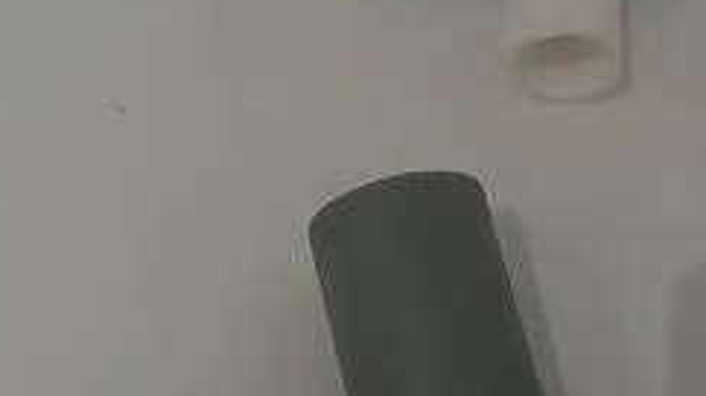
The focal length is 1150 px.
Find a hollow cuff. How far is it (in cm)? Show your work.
Location: (424, 324)
Edges: (333, 339), (511, 292)
Size in the image = sqrt((511 - 333)^2 + (339 - 292)^2) = 184 px
Real size: about 2.7 cm
Distance from the camera = focal length * real size / size in the image = 1150 * 2.7 / 184 = 16.9 cm
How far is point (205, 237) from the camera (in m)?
0.189
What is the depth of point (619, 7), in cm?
19.6
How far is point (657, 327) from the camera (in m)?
0.181
